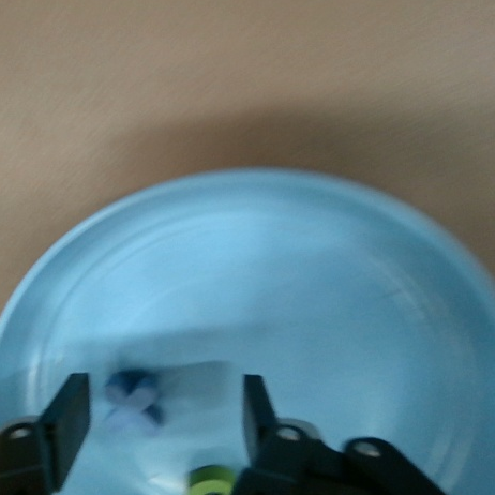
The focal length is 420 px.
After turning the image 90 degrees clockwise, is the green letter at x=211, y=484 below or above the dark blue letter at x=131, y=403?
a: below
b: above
a
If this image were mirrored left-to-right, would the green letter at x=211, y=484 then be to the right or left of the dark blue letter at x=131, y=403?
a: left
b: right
a
